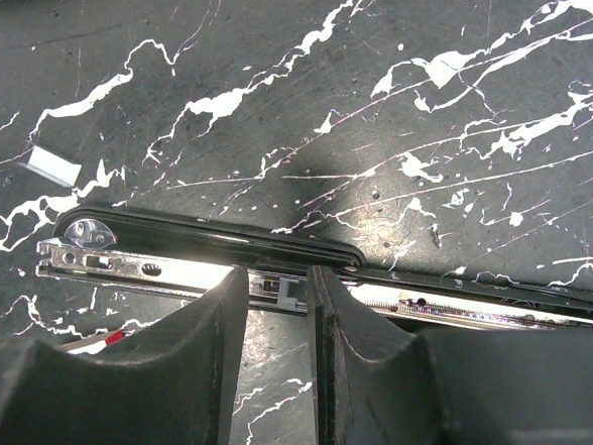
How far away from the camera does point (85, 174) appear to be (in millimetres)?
203

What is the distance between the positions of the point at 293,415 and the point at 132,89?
186 millimetres

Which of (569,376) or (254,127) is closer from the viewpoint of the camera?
(569,376)

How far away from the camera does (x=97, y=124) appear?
0.201m

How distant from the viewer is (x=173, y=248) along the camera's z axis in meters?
0.197

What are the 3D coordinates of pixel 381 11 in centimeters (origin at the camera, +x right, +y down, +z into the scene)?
(4.0, -9.9, 18.7)

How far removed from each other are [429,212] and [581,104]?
0.283ft

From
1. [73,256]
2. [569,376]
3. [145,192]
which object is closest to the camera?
[569,376]

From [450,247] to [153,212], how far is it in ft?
0.491

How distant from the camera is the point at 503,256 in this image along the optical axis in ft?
0.632

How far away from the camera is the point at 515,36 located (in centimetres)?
18.4

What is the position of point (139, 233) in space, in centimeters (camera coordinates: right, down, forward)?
(-7.9, 0.6, 20.1)

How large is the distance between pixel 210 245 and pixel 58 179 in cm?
8.6

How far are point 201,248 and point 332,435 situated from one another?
0.410 ft

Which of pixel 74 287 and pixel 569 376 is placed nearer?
pixel 569 376

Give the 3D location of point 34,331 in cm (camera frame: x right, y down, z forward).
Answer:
(-14.2, 5.9, 21.3)

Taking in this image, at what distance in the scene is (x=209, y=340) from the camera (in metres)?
0.085

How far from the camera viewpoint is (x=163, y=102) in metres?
0.198

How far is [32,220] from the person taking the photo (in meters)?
0.208

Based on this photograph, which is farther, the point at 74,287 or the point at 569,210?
the point at 74,287

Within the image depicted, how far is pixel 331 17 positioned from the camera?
189mm

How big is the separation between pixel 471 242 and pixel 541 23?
0.349 ft

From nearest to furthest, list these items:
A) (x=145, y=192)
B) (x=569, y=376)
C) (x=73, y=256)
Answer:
(x=569, y=376)
(x=73, y=256)
(x=145, y=192)
